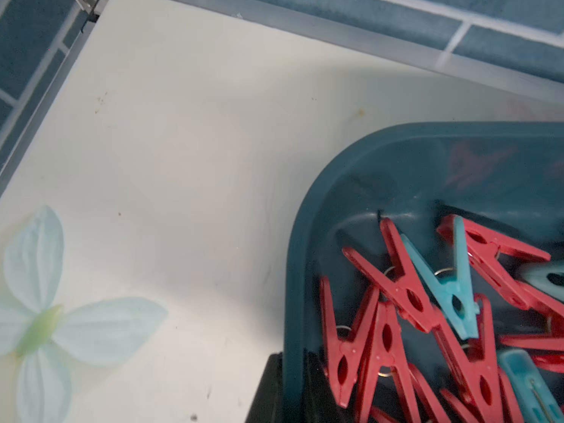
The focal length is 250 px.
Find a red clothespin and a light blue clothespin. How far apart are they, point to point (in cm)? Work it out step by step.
Red clothespin: at (488, 242), depth: about 14.5 cm
Light blue clothespin: at (538, 405), depth: about 12.2 cm
Offset in the image plane: about 7.1 cm
Depth offset = 14.5 - 12.2 = 2.3 cm
Straight-line distance = sqrt(offset in the image plane^2 + depth offset^2) = sqrt(7.1^2 + 2.3^2) = 7.5 cm
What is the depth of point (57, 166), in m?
0.168
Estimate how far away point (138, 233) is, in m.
0.157
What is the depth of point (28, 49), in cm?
20.4
